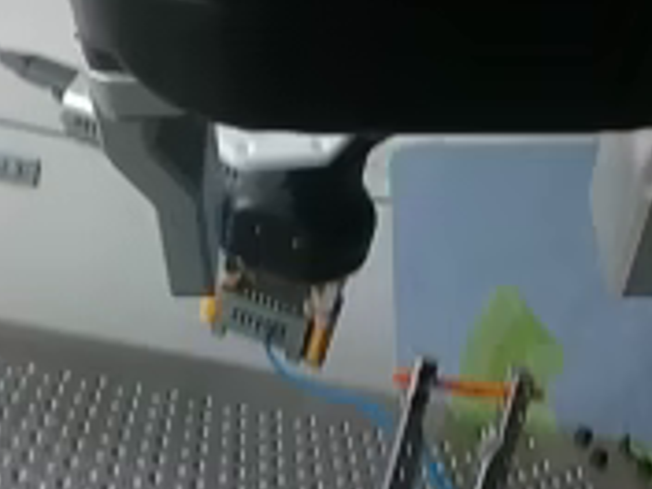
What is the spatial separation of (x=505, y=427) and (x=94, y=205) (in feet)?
2.92

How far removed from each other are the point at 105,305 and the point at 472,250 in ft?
1.22

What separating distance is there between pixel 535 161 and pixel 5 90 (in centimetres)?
55.4

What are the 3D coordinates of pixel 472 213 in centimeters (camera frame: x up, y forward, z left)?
(3.1, 109.1, -14.2)

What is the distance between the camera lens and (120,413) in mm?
596

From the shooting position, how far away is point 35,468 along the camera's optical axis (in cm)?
51.8

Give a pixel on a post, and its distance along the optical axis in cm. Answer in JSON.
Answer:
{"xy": [401, 468], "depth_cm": 27.8}

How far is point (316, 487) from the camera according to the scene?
0.56 metres

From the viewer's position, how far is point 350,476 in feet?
1.92

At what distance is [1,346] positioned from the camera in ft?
2.11

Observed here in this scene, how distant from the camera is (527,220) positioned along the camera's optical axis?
108.0 centimetres

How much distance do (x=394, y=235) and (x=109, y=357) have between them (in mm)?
458

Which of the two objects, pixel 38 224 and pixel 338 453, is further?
pixel 38 224

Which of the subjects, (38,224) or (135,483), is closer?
(135,483)

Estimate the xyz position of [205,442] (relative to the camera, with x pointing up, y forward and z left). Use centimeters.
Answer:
(-10.3, 58.3, 6.2)

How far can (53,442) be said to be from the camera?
0.55 meters

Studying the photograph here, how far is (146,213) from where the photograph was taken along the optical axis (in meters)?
1.12
